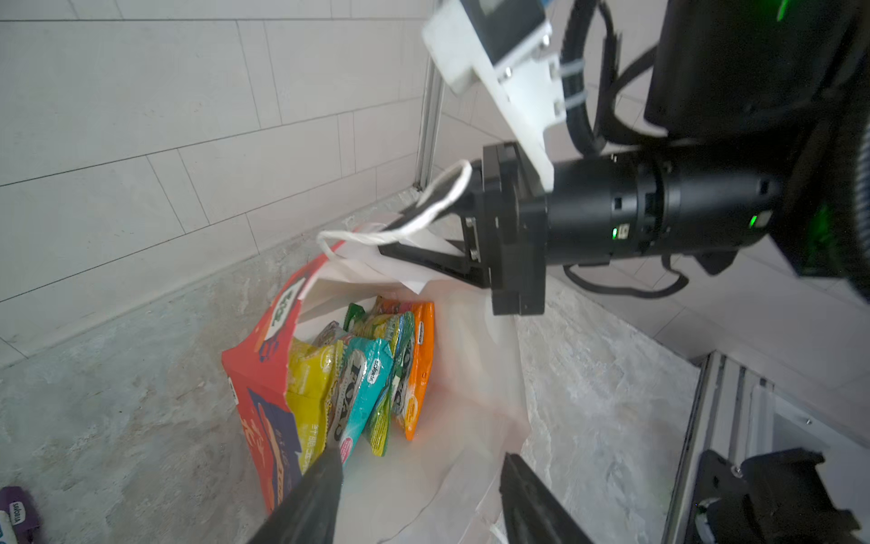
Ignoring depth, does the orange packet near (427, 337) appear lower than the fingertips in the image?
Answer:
No.
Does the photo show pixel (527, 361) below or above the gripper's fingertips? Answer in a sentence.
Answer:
Pixel (527, 361) appears above the gripper's fingertips in the photo.
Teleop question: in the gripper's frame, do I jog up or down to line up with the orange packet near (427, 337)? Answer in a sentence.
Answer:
To aim directly at the orange packet near (427, 337), the end effector must shift, in its own frame, down.
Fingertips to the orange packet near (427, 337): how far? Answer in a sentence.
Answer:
Measured at the fingertips, my distance to the orange packet near (427, 337) is 23 centimetres.
